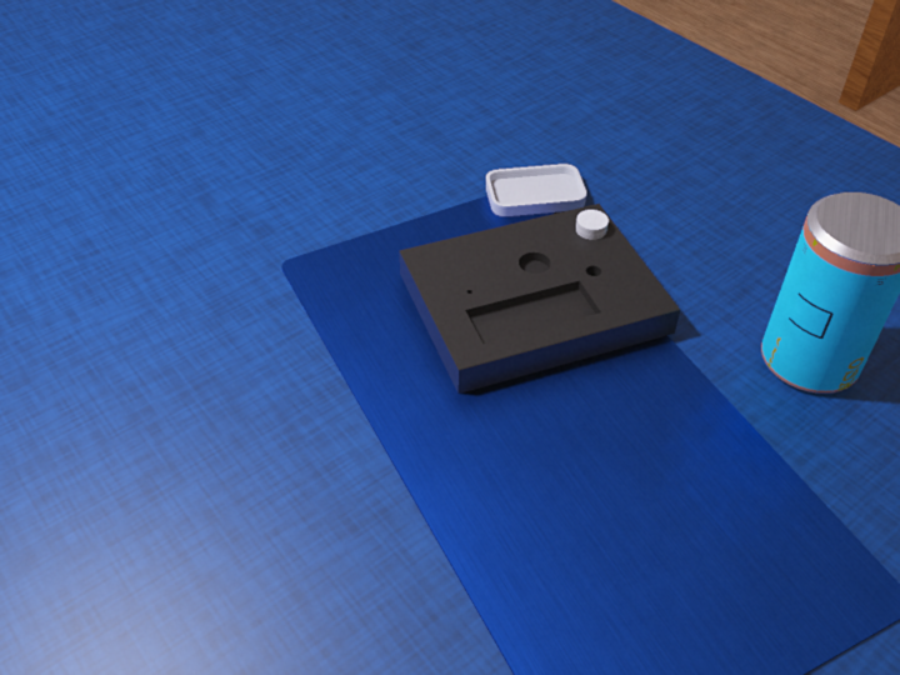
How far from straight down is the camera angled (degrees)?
roughly 44°
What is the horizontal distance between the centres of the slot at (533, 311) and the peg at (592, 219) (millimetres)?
roughly 100 mm
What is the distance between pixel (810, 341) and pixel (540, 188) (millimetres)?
roughly 267 mm
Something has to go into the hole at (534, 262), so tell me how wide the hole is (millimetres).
roughly 23 mm
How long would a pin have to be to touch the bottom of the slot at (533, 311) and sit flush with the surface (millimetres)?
roughly 8 mm
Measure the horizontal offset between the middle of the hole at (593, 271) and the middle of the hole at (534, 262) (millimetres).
roughly 43 mm
